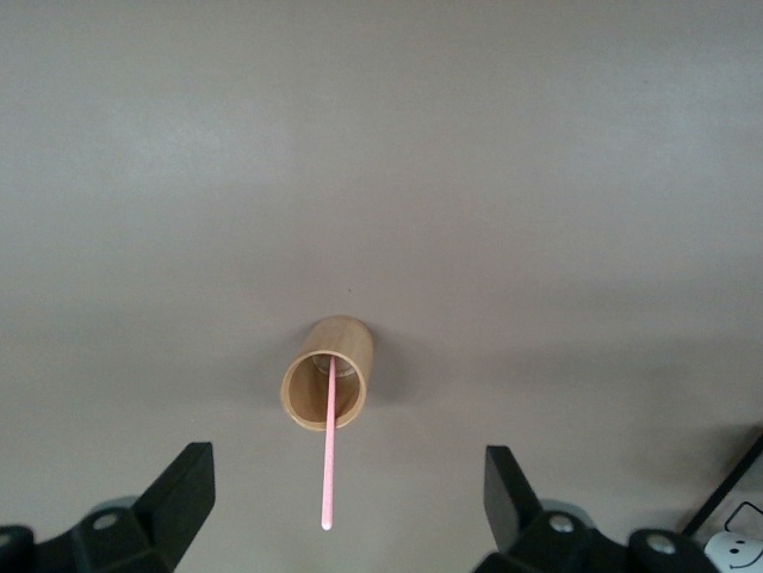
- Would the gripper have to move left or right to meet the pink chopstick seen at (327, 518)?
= left
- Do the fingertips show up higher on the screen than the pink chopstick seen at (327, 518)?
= yes
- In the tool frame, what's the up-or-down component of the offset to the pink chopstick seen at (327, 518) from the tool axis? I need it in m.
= 0.151 down
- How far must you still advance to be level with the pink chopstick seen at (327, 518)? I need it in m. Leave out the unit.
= 0.194
